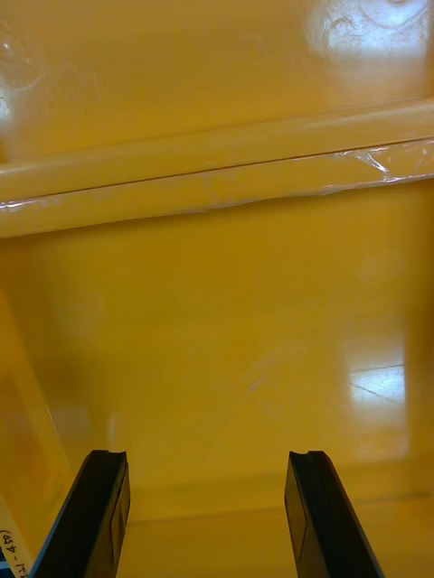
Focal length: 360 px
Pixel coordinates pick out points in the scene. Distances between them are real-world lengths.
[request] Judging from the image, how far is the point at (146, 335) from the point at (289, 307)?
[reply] Somewhere around 3.9 in.
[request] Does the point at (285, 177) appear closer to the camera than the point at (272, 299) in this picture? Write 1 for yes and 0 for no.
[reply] 1
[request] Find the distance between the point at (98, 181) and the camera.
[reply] The point at (98, 181) sits about 5.9 in away.
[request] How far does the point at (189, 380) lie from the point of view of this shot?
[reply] It's 10.3 in away.
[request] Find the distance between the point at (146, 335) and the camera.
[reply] Approximately 9.8 in.
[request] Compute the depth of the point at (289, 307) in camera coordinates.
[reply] 9.5 in or so.
